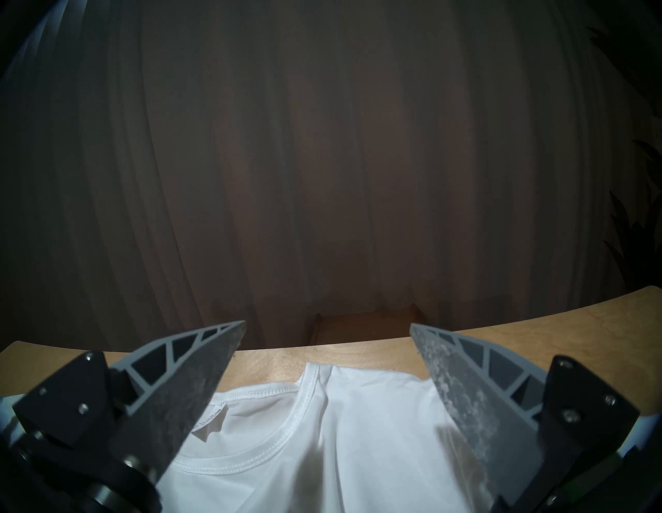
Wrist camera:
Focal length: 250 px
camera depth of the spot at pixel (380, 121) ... 73 cm.
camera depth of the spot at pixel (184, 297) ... 93 cm.
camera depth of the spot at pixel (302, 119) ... 75 cm.
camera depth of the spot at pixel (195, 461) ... 16 cm.
